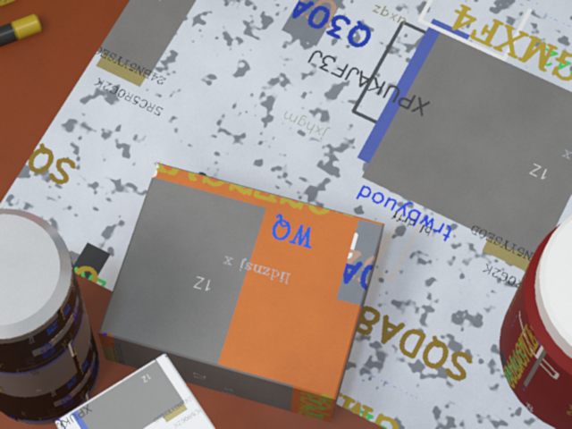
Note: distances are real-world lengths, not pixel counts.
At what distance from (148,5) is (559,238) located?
0.261m

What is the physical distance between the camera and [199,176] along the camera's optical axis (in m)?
0.719

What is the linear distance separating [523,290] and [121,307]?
0.570ft

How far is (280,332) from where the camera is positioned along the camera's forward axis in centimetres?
69.2

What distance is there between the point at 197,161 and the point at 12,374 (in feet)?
0.560

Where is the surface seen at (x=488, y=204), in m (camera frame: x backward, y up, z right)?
(-0.761, 0.005, 0.097)

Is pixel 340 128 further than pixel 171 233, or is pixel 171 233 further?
pixel 340 128

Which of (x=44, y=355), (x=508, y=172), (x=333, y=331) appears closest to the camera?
(x=44, y=355)

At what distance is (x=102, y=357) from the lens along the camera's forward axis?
729 mm

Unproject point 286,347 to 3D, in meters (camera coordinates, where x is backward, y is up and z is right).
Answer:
(-0.690, -0.058, 0.000)

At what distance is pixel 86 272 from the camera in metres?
0.744

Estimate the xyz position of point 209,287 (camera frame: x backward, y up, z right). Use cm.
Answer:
(-69.9, -3.2, -3.4)

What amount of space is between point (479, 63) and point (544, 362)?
188 millimetres

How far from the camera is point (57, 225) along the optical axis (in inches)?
29.62

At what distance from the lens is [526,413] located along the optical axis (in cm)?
72.3

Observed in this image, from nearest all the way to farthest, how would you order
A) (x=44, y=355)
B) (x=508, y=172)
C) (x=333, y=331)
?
(x=44, y=355) < (x=333, y=331) < (x=508, y=172)

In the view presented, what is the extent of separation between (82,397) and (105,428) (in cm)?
17.0

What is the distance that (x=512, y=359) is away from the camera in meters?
0.701

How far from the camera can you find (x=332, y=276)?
70.2 cm

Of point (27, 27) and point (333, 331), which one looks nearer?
point (333, 331)

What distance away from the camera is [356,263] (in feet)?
2.313

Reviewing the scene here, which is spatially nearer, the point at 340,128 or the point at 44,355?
the point at 44,355

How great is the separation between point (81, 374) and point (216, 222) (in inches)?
3.57
